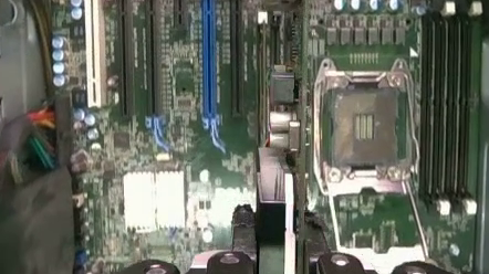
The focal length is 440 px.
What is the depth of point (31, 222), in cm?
24.6
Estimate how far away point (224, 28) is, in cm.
32.2
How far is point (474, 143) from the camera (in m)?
0.335
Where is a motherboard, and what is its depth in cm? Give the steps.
Position in the image: (169, 50)
Endpoints: (72, 101), (478, 89)
Apparent size = √((478 − 72)² + (101 − 89)²) = 406 px
Physical size ≈ 30.5 cm
Distance from the camera = focal length × physical size / apparent size = 440 × 30.5 / 406 = 33.1 cm
